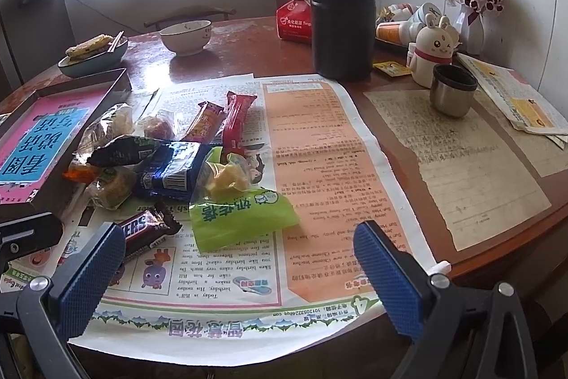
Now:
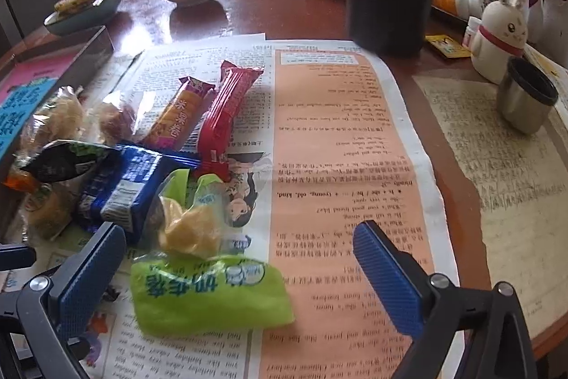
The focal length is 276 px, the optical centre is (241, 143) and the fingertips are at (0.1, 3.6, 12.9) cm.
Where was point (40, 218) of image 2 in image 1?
[110, 190]
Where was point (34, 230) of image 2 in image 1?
[104, 199]
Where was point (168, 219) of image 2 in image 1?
[215, 171]
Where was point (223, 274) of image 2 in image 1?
[253, 198]
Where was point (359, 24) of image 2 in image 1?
[322, 61]
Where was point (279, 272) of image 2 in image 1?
[287, 198]
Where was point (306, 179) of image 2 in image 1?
[294, 154]
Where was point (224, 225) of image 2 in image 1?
[248, 178]
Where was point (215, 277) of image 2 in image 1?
[249, 201]
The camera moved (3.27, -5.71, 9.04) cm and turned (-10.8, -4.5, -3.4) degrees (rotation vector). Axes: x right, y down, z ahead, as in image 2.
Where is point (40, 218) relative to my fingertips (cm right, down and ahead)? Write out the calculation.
Same point in image 1: (110, 190)
Lens distortion: too large to triangulate
Depth by eye ≈ 13.8 cm
Right of the camera ≈ -12.9 cm
Down from the camera ≈ 4.8 cm
Offset = (right, down, depth) − fingertips = (-12.9, 4.8, 13.8) − (0.1, 3.6, 12.9) = (-13.0, 1.2, 0.9) cm
If I closed now, would that point be between the fingertips? no
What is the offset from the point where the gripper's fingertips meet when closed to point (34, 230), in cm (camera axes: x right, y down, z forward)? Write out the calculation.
Same point in image 1: (104, 199)
Lens distortion: too large to triangulate
Depth by eye ≈ 13.7 cm
Right of the camera ≈ -13.6 cm
Down from the camera ≈ 5.7 cm
Offset = (right, down, depth) − fingertips = (-13.6, 5.7, 13.7) − (0.1, 3.6, 12.9) = (-13.7, 2.1, 0.8) cm
If I closed now, would that point be between the fingertips? no
